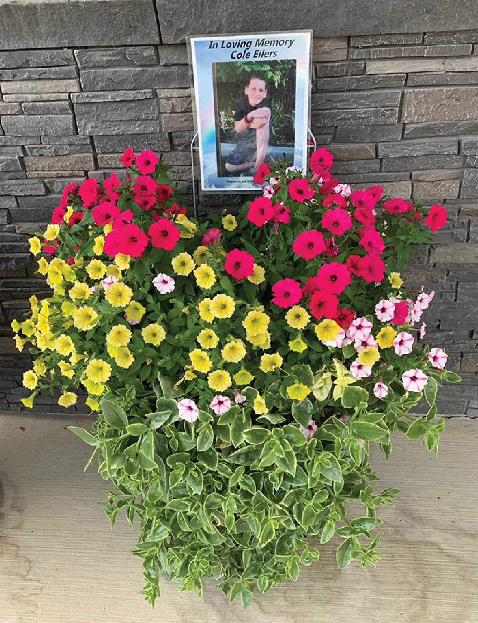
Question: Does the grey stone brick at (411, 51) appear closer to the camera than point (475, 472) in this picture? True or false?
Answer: true

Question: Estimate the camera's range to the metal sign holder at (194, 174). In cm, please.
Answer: 157.0 centimeters

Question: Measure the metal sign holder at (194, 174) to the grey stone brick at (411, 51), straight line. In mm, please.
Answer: 489 millimeters

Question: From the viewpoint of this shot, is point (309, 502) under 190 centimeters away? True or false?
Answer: true

